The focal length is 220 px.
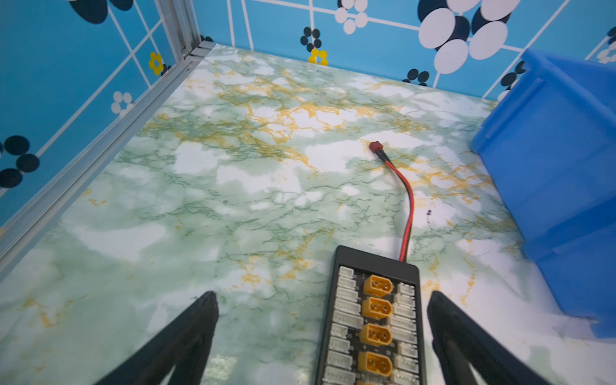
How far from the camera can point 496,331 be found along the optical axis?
0.17m

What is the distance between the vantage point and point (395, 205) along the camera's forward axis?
0.23 m

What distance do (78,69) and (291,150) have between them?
0.26 metres

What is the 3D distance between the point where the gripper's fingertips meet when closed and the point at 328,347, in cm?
6.7

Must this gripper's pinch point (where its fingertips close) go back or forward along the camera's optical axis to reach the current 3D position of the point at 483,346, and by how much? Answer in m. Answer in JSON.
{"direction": "back", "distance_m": 0.032}

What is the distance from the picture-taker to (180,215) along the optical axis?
0.19 m

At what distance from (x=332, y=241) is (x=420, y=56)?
1.233 feet

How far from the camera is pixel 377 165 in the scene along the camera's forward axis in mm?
259

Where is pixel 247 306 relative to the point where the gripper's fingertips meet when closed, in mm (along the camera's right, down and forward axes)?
(-51, 36, 64)

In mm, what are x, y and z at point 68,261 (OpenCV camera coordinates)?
(-182, 55, 158)

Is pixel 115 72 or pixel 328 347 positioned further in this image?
pixel 115 72

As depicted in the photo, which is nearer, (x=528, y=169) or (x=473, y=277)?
(x=473, y=277)

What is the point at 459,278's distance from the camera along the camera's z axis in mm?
194

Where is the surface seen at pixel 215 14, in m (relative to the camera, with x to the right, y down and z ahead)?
(-0.173, -0.270, 0.370)

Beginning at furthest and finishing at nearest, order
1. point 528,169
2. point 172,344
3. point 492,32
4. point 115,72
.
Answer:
1. point 492,32
2. point 115,72
3. point 528,169
4. point 172,344

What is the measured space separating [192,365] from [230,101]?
0.897 ft

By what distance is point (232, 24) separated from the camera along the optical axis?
0.38 meters

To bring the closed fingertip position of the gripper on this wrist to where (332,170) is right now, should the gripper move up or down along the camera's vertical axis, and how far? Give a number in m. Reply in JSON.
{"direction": "up", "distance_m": 0.063}

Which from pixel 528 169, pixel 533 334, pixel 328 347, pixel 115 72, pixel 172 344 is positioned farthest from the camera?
pixel 115 72

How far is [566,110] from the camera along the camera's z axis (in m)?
0.19

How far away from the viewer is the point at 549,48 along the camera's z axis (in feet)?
1.22

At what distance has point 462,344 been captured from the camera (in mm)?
71

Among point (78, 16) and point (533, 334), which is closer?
point (533, 334)

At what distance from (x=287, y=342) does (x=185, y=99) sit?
28.5 centimetres

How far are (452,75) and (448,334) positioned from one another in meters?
0.47

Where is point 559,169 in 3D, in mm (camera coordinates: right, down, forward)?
(225, -11, 198)

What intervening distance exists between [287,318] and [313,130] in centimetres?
19.8
